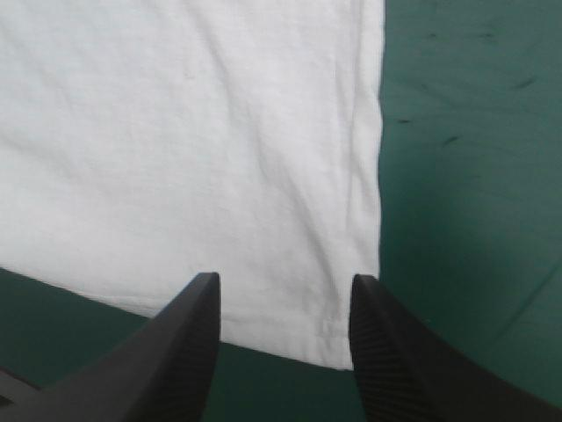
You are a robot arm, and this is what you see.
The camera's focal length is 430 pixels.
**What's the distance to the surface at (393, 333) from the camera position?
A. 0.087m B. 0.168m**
A

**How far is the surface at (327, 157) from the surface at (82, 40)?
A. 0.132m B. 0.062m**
A

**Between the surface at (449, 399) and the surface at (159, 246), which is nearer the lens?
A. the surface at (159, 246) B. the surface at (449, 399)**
B

